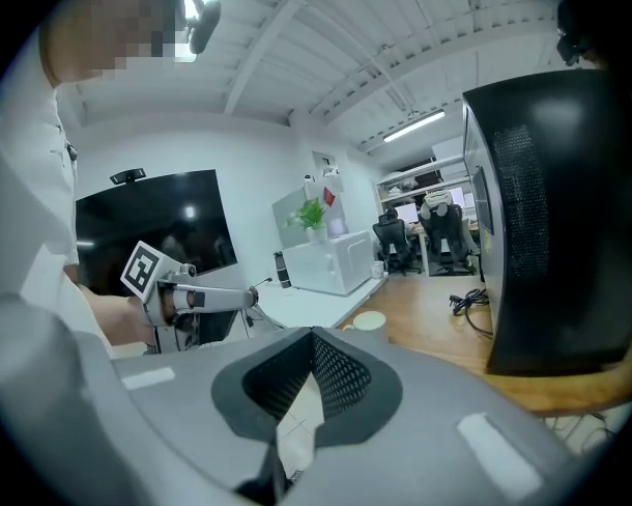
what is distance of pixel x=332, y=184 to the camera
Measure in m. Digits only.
2.10
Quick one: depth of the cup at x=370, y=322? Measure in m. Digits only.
0.36
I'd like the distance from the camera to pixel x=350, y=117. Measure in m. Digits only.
2.28
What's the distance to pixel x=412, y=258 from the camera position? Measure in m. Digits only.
2.50
